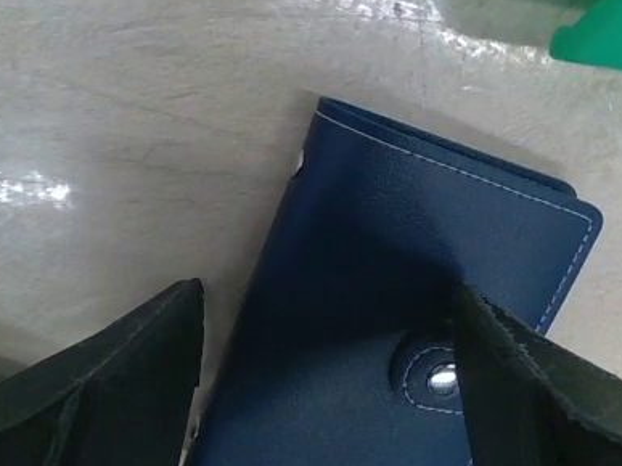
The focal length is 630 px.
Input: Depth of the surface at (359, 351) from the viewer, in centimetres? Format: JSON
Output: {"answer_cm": 14.9}
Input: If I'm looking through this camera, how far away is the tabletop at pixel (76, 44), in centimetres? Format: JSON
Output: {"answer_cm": 13.0}
